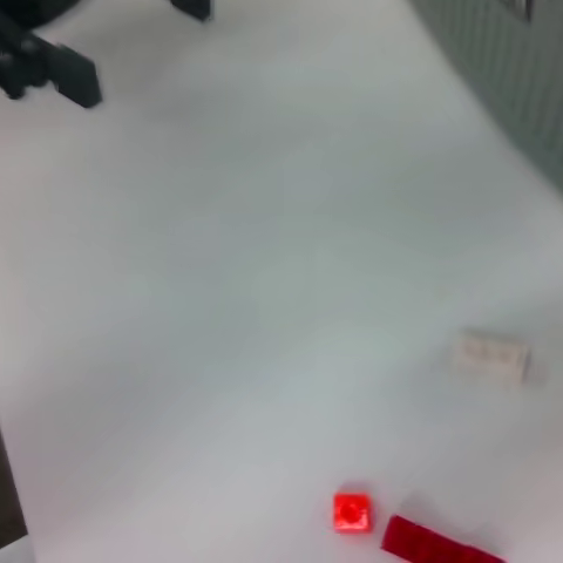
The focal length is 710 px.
To close the gap between the small red block at x=351, y=511 and the white block at x=489, y=354 by moving only the small red block at x=351, y=511, which way should the arm slide it in the image, left or right? right
Which side edge of the frame is the white block at x=489, y=354 farthest from: left or right? left
Measuring in pixels up from the bottom edge of the photo, is the white block at x=489, y=354 at a lesser height than the small red block at x=351, y=511? no
Reading the photo as a north-up map, which of the white block at x=489, y=354 or the small red block at x=351, y=511 would you reach first when walking in from its southern edge? the small red block
